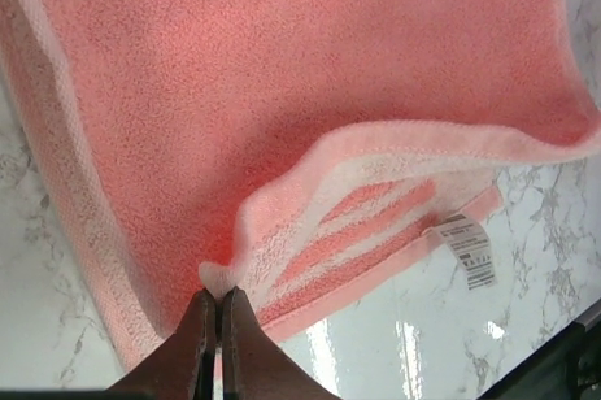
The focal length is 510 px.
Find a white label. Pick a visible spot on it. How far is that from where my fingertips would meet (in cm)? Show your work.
Where the fingertips would meet: pixel (219, 303), depth ≈ 14.9 cm
White label: pixel (465, 248), depth ≈ 26.7 cm
Forward = object depth - fingertip depth = 26.7 - 14.9 = 11.8 cm
Right of the fingertips ≈ 12.8 cm
Down from the fingertips ≈ -1.4 cm
Straight-line distance = √(forward² + right² + down²) = √(11.8² + 12.8² + (-1.4)²) = 17.5 cm
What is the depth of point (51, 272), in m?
0.18
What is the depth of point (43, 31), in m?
0.15
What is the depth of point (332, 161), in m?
0.19
